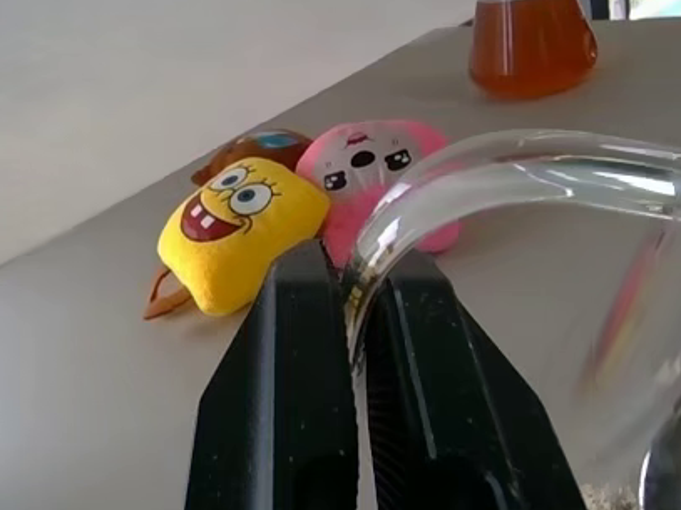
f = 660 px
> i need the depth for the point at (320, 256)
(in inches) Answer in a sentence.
It's roughly 3.2 in from the lens.
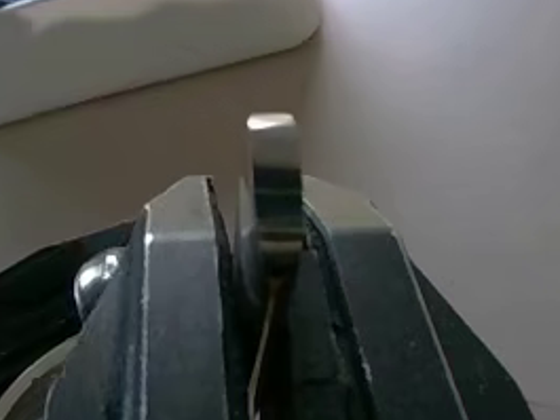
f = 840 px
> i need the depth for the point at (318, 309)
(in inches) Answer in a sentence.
It's roughly 2.8 in from the lens.
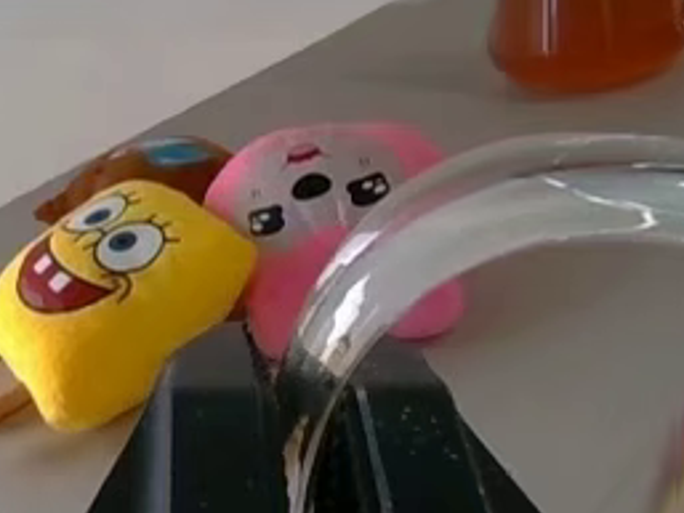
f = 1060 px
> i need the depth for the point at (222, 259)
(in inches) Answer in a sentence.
It's roughly 13.5 in from the lens.
